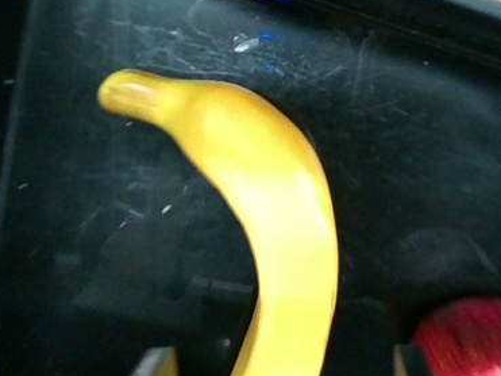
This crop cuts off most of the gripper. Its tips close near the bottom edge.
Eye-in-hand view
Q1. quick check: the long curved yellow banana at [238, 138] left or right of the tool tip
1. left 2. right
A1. 1

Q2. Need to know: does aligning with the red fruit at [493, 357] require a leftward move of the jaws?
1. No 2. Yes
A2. 1

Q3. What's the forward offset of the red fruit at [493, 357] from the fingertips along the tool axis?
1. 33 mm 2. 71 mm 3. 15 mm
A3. 1

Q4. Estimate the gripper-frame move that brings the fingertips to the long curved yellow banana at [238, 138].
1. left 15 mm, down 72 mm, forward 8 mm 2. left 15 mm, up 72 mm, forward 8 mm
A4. 2

